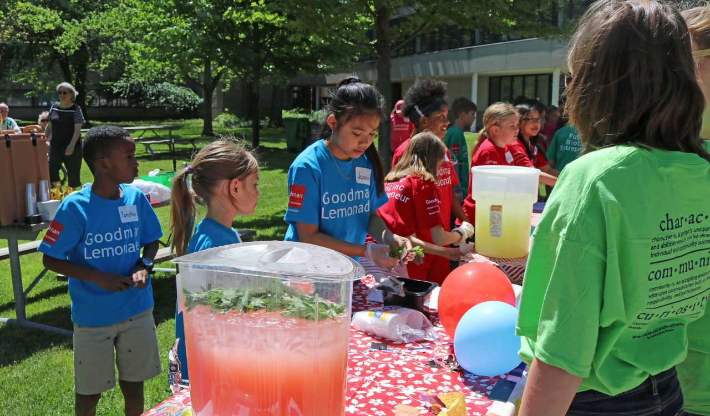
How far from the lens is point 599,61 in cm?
107

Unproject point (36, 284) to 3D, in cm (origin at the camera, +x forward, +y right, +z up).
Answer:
(579, -332, -80)

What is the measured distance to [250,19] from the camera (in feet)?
39.3

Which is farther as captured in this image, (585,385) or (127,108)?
(127,108)

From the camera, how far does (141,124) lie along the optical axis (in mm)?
29281

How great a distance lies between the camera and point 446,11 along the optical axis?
26.5ft

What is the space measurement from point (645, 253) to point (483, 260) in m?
2.10

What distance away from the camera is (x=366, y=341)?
2.20 m

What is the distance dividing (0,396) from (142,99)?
33038mm

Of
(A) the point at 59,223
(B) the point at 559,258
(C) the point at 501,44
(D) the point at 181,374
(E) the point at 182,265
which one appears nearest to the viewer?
(B) the point at 559,258

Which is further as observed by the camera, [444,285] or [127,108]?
[127,108]

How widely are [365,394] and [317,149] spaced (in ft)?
4.11

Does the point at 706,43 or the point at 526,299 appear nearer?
the point at 526,299

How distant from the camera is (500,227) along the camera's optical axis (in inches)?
121

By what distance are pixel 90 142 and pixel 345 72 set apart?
33573 millimetres

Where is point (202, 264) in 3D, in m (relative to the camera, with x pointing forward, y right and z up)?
(1.24, -0.34, -0.13)

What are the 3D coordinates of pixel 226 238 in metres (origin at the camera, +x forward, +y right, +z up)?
(2.16, -0.50, -0.12)

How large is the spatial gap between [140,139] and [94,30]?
26.5 feet

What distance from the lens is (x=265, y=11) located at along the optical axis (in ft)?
36.2

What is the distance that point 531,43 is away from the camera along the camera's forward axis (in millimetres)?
23969

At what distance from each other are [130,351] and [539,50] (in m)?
23.9

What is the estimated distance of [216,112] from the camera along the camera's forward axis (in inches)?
1378

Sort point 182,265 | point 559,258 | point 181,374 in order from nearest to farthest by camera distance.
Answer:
1. point 559,258
2. point 182,265
3. point 181,374
